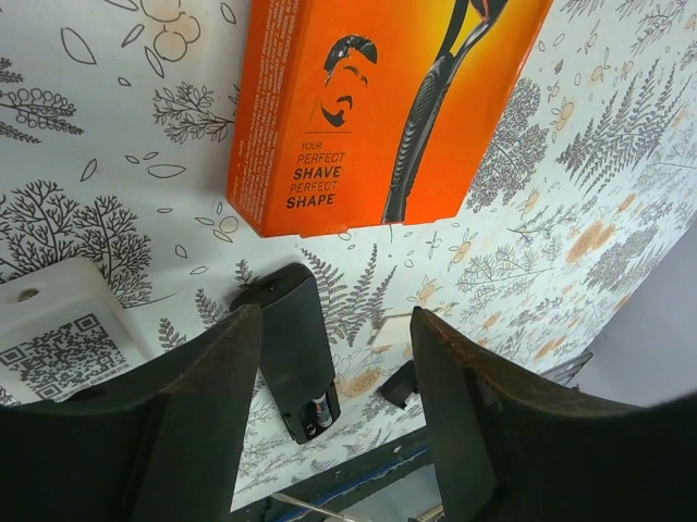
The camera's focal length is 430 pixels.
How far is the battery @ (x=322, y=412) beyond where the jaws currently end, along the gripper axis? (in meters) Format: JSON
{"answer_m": 0.017}
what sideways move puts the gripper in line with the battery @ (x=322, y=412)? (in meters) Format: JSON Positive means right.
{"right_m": -0.009}
